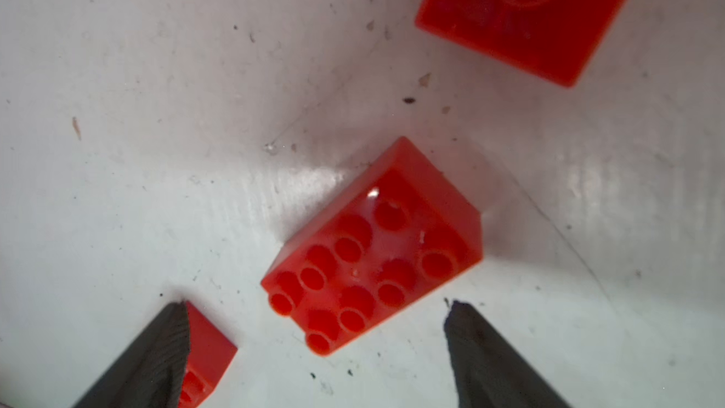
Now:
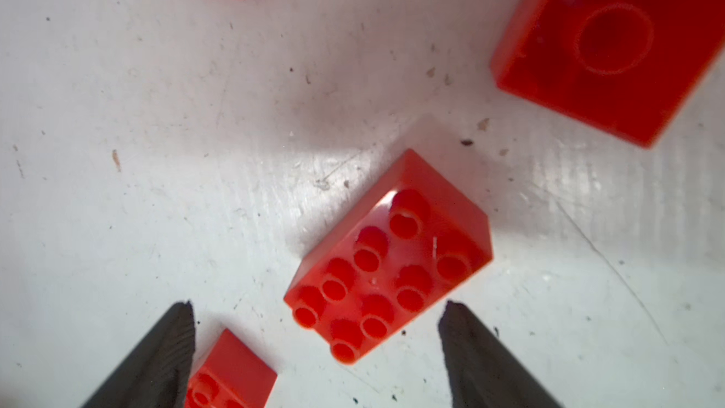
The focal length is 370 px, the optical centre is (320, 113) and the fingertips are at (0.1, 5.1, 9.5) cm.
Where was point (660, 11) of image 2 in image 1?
out of view
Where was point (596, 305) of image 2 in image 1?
[545, 273]
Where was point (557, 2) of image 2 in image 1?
out of view
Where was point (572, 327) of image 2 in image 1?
[521, 296]
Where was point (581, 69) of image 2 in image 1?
[500, 4]
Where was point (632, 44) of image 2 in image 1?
out of view
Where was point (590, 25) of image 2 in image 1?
out of view
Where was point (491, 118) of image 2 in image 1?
[432, 73]
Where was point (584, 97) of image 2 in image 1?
[510, 36]
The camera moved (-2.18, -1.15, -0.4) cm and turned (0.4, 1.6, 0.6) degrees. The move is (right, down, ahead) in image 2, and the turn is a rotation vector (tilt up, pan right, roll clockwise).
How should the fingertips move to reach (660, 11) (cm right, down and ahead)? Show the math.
In image 1: out of view, so can't triangulate
Depth ≈ 7.5 cm
Right of the camera = (x − centre x) × depth ÷ focal length = (660 − 320) × 7.5 ÷ 370 = 6.9 cm
Down from the camera = (y − centre y) × depth ÷ focal length = (11 − 113) × 7.5 ÷ 370 = -2.1 cm
From the fingertips = (right, down, depth) − fingertips = (6.9, -2.1, 7.5) − (0.1, 5.1, 9.5) = (6.8, -7.2, -2.0) cm
Between the fingers? no
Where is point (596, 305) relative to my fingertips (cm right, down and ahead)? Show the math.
In image 1: (545, 273)
Lens distortion: small
With the camera's turn undone = (545, 273) rotated by (-0.4, -1.6, -0.6) degrees = (533, 271)
Disparity in x = 533 − 596 = -63 px
Pixels from centre = 533 − 320 = 213 px
Depth = (focal length × move right − pixels from centre × move ahead) ÷ disparity = (370 × (-2.18) − 213 × (-0.4)) ÷ (-63) = (-806.6 − (-85.2)) ÷ (-63) = -721.4 ÷ (-63) = 11.5 cm
Right of the camera ≈ 8.6 cm
Down from the camera ≈ 5.6 cm
From the fingertips = (right, down, depth) − fingertips = (8.6, 5.6, 11.5) − (0.1, 5.1, 9.5) = (8.5, 0.5, 2.0) cm
Between the fingers? no
